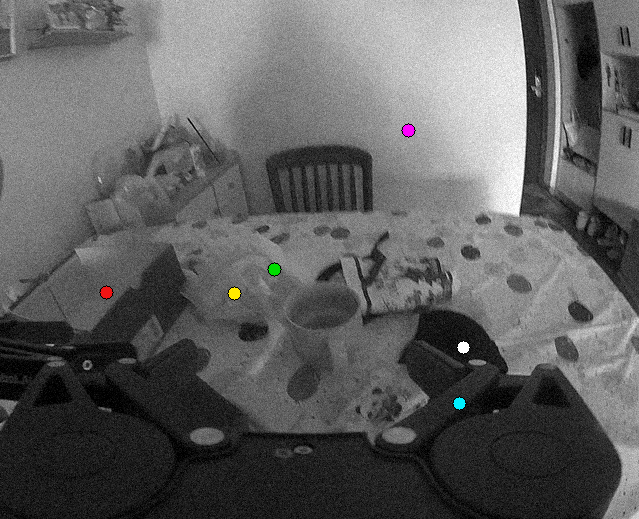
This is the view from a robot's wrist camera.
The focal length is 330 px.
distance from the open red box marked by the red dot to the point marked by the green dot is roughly 391 millimetres
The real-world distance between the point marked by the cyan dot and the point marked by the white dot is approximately 288 millimetres.
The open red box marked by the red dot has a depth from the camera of 556 millimetres.
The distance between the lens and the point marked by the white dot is 326 millimetres.
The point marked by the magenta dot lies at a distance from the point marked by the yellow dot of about 1103 millimetres.
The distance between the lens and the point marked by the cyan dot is 72 millimetres.
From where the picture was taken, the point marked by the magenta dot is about 1207 millimetres away.
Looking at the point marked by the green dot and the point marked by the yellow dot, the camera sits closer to the point marked by the yellow dot.
